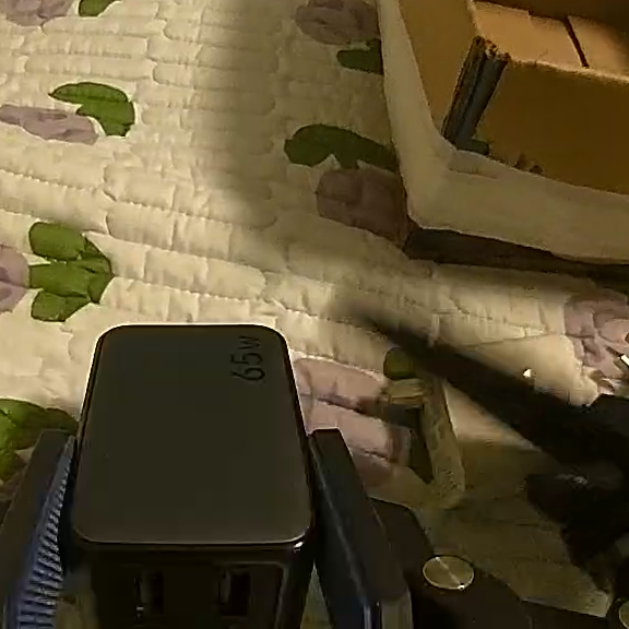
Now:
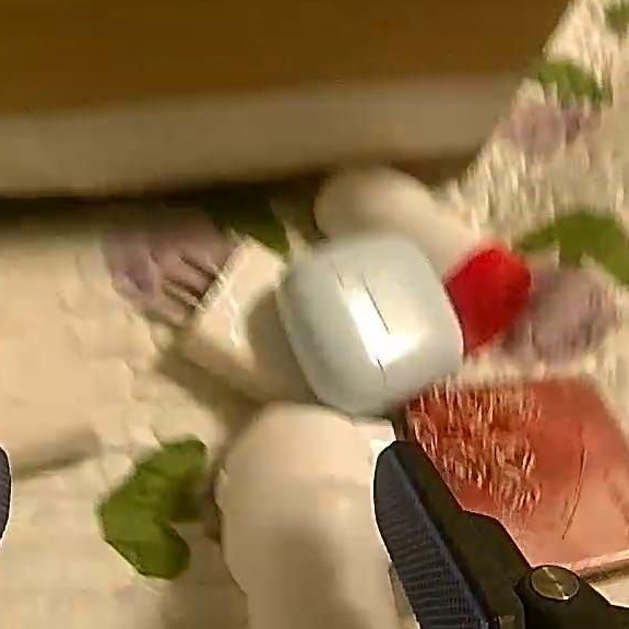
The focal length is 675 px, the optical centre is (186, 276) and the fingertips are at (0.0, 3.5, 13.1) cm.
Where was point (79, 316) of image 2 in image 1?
[559, 373]
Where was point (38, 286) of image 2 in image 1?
[520, 339]
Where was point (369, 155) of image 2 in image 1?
out of view
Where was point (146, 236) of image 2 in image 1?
[589, 306]
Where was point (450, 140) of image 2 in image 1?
out of view
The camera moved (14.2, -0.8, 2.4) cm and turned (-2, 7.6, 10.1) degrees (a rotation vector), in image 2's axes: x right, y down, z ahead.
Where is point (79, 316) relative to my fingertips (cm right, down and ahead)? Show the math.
In image 1: (559, 373)
Lens distortion: too large to triangulate
Depth by eye: about 21.4 cm
Right of the camera = (x - centre x) * depth / focal length = (79 - 186) * 21.4 / 675 = -3.4 cm
Down from the camera = (y - centre y) * depth / focal length = (316 - 276) * 21.4 / 675 = 1.3 cm
Offset = (right, down, depth) - fingertips = (-3.4, 1.3, 21.4) - (0.0, 3.5, 13.1) = (-3.4, -2.2, 8.3) cm
Between the fingers? no
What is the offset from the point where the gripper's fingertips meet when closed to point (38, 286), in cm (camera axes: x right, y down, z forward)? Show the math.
In image 1: (520, 339)
Lens distortion: too large to triangulate
Depth by eye: about 21.9 cm
Right of the camera = (x - centre x) * depth / focal length = (38 - 186) * 21.9 / 675 = -4.8 cm
Down from the camera = (y - centre y) * depth / focal length = (286 - 276) * 21.9 / 675 = 0.3 cm
Offset = (right, down, depth) - fingertips = (-4.8, 0.3, 21.9) - (0.0, 3.5, 13.1) = (-4.8, -3.2, 8.8) cm
Between the fingers? no
